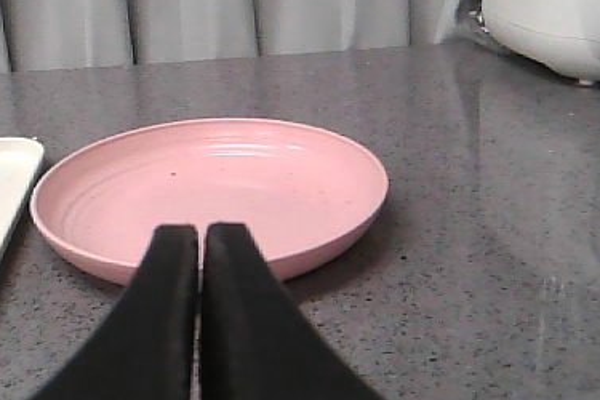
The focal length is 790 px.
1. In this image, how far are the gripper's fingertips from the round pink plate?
36.6 centimetres
